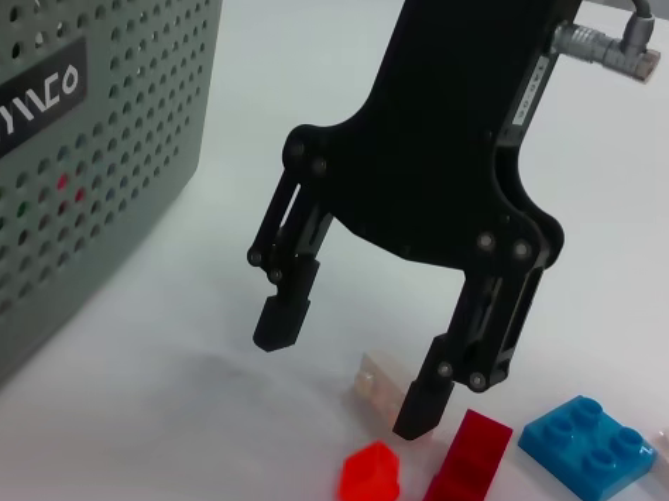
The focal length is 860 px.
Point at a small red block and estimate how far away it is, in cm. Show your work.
Position in the image: (369, 476)
Opposite edges: (339, 479), (399, 476)
Span in pixels = sqrt((399 - 339)^2 + (479 - 476)^2) = 60 px
Real span ≈ 1.8 cm
Depth = focal length * real span / span in pixels = 860 * 1.8 / 60 = 25.8 cm
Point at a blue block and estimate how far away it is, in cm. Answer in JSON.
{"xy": [583, 450], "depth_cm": 28.7}
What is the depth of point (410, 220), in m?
0.238
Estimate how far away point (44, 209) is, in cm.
26.8
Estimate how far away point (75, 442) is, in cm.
27.4
